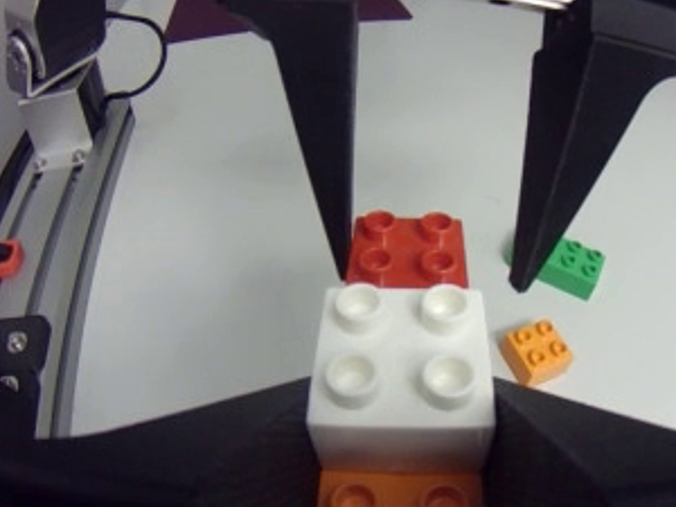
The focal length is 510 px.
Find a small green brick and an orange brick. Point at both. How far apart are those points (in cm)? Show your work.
Small green brick: at (575, 267), depth: about 34.0 cm
Orange brick: at (539, 350), depth: about 28.7 cm
Offset in the image plane: about 6.1 cm
Depth offset = 34.0 - 28.7 = 5.3 cm
Straight-line distance = sqrt(offset in the image plane^2 + depth offset^2) = sqrt(6.1^2 + 5.3^2) = 8.1 cm
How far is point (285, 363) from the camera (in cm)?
29.3
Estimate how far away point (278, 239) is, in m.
0.36
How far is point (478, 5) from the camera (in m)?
0.75
